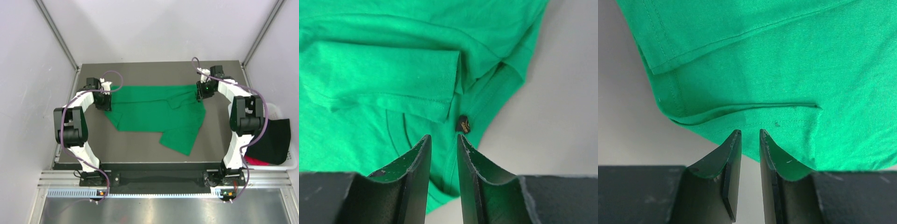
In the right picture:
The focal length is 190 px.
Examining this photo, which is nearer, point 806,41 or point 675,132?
point 806,41

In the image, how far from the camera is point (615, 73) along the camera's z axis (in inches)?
5.74

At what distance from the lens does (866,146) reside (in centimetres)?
21.6

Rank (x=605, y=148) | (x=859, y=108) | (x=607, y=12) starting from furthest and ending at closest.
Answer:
(x=859, y=108) → (x=605, y=148) → (x=607, y=12)

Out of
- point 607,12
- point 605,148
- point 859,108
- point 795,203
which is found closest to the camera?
point 795,203

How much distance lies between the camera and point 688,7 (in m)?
0.13

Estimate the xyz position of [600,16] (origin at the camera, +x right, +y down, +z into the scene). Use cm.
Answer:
(-10.0, -6.5, 12.9)

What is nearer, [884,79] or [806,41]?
[806,41]

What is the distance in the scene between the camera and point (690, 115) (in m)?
0.16

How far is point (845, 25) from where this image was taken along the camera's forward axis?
0.15m

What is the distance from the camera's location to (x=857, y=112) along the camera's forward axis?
0.19 meters

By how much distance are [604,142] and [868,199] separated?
201 millimetres

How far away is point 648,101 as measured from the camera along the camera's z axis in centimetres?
15.9

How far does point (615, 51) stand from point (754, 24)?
0.10m

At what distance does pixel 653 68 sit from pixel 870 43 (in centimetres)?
18.0

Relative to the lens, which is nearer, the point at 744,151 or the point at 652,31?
the point at 652,31

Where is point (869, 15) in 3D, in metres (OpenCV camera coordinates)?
(0.099, -0.079, 0.152)

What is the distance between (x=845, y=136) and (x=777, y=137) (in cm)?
7.8

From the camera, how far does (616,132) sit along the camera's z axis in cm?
16.6

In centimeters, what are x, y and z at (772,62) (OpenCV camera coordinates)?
(2.1, -4.1, 15.8)

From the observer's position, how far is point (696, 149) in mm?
186

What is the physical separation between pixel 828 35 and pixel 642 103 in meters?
0.16

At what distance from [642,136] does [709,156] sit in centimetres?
11.0
